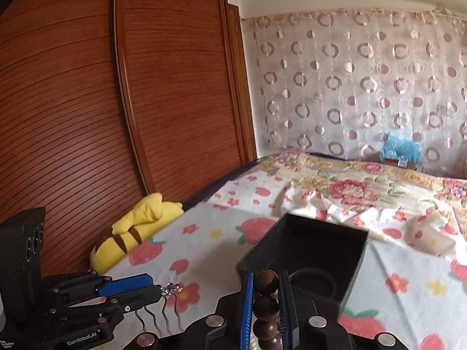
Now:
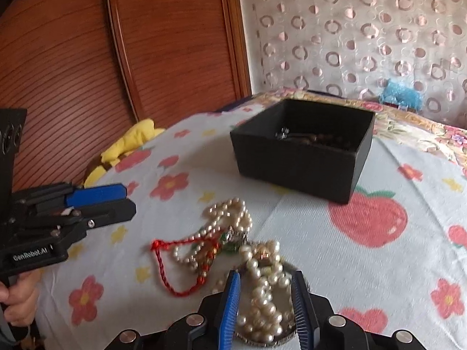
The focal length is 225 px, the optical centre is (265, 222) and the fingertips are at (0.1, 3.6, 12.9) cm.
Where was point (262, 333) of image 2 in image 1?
out of view
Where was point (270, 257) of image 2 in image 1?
out of view
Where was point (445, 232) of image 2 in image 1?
[418, 345]
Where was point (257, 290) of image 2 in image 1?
out of view
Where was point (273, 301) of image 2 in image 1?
out of view
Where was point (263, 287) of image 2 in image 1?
out of view
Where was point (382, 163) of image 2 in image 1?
[372, 276]
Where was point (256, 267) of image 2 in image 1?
out of view
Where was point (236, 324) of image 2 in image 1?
out of view
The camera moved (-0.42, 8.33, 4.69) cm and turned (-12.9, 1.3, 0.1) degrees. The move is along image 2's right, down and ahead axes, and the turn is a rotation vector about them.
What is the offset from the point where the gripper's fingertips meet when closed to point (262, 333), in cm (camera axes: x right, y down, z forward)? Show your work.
Match in image 1: out of view, so can't triangulate
Depth by eye ≈ 12.2 cm
Right of the camera ≈ -0.2 cm
Down from the camera ≈ 6.6 cm
Offset = (right, down, depth) − fingertips = (-0.2, 6.6, 12.2) − (0.1, 3.6, 12.9) = (-0.3, 3.0, -0.7) cm
If I closed now, would that point be between the fingertips? no
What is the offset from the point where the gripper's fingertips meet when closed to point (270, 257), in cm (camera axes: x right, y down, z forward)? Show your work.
Match in image 1: out of view, so can't triangulate
Depth by eye ≈ 14.3 cm
Right of the camera = (x − centre x) × depth ÷ focal length = (270 − 265) × 14.3 ÷ 225 = 0.3 cm
Down from the camera = (y − centre y) × depth ÷ focal length = (257 − 222) × 14.3 ÷ 225 = 2.2 cm
Offset = (right, down, depth) − fingertips = (0.3, 2.2, 14.3) − (0.1, 3.6, 12.9) = (0.2, -1.4, 1.4) cm
If I closed now, would that point be between the fingertips? no
